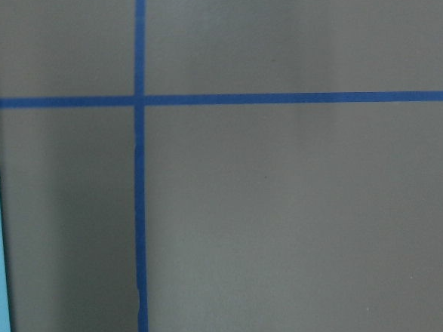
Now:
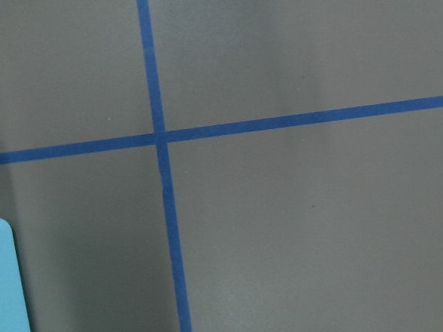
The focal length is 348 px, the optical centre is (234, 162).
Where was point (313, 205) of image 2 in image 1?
[269, 180]
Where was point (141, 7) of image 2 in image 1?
out of view
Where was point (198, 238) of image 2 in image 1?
[161, 195]
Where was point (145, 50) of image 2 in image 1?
[135, 19]
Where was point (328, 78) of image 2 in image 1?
[299, 67]
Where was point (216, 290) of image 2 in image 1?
[172, 244]
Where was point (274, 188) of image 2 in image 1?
[236, 159]
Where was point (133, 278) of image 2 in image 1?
[99, 223]
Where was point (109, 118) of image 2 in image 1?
[95, 77]
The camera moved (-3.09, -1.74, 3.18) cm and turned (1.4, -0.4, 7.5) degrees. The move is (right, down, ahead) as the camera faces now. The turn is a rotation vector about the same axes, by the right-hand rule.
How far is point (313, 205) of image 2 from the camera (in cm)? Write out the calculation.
Same point in image 1: (269, 180)
Lens distortion: small
Without the rotation = (269, 180) rotated by (-1.4, 0.4, -7.5) degrees = (274, 184)
Disparity in x = 274 - 313 = -39 px
Pixels from centre = 274 - 234 = 40 px
Depth = (focal length * move right - pixels from centre * move ahead) / disparity = (348 * (-3.09) - 40 * 3.18) / (-39) = (-1075.32 - 127.2) / (-39) = -1202.52 / (-39) = 30.8 cm
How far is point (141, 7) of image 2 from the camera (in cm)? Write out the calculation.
Same point in image 1: out of view, so can't triangulate
Estimated depth ~ 30.8 cm
